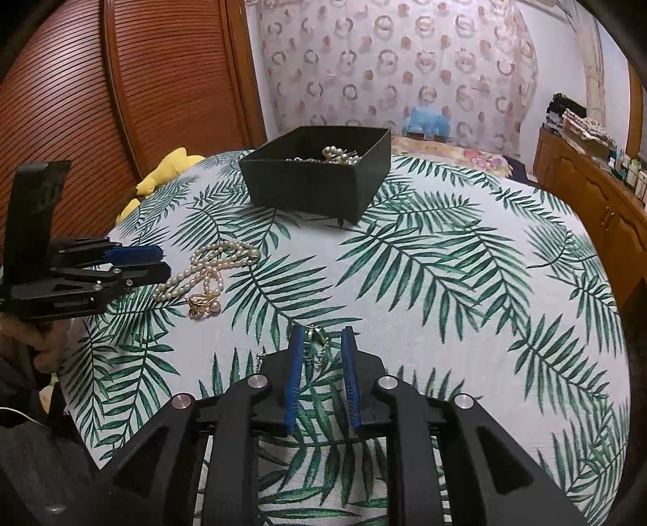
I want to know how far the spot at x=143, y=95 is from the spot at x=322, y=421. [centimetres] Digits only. 117.2
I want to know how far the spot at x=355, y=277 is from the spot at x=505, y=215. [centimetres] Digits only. 18.6
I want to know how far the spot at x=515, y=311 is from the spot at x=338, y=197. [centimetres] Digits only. 17.0
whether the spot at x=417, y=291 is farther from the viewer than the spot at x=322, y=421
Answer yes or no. yes
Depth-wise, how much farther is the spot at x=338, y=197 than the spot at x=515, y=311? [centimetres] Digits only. 7.4
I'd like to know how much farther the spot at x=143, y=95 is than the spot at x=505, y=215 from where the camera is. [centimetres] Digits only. 39.9
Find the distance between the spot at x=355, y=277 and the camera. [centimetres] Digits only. 17.8
